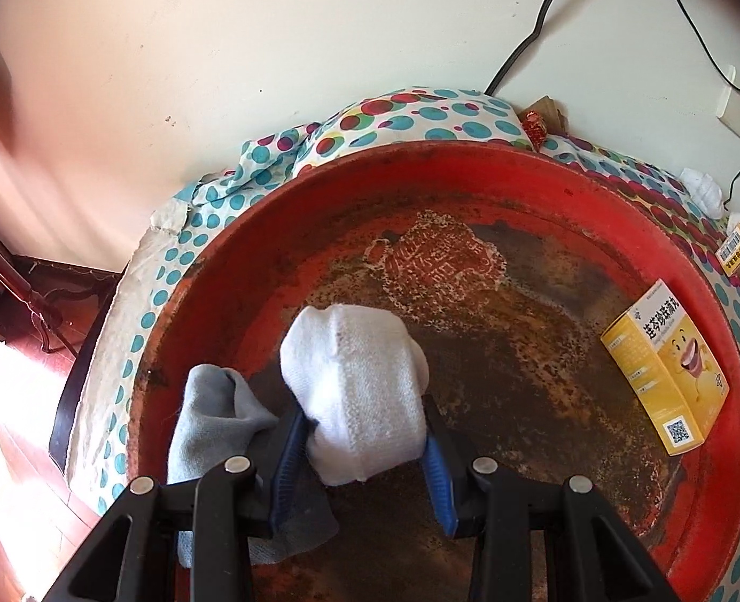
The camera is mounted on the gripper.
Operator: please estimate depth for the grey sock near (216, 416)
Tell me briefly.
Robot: Maybe 9.2 cm.
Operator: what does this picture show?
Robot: a gripper holding a rolled white sock above a worn red round tray that also has a grey-blue cloth item and a yellow box in it.
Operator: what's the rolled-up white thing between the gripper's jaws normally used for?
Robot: wearing on a foot
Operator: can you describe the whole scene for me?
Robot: a black gripper with blue pads is holding a rolled white sock over a big, worn red round tray. a grey-blue piece of fabric and a yellow and white box with a smiling cartoon face are also in the tray. the tray sits on a cloth with colourful dots, against a pale wall.
